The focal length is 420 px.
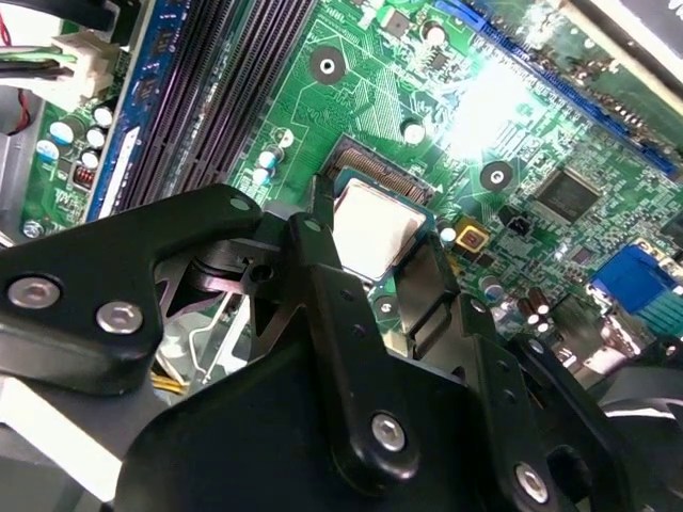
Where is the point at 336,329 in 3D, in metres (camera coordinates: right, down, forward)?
(-0.001, 0.014, 0.077)

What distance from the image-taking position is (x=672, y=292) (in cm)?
15.5

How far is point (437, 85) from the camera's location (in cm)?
14.4

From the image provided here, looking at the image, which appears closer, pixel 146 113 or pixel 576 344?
pixel 146 113

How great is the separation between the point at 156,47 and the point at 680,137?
13.5cm

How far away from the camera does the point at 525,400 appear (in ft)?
0.288

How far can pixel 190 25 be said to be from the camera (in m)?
0.130

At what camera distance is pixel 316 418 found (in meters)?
0.066

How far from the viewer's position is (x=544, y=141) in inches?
6.06

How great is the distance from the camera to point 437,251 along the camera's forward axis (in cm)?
14.5

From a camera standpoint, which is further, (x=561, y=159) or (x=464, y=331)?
(x=561, y=159)

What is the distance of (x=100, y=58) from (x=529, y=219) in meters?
0.162

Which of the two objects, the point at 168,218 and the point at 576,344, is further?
the point at 576,344

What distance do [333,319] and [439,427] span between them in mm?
28

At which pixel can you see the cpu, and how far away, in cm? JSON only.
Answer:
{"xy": [376, 226], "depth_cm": 14.9}

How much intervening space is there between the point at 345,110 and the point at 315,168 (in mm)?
24

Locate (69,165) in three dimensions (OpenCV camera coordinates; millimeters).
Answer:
(-104, -34, 160)

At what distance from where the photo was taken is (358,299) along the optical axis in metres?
0.088
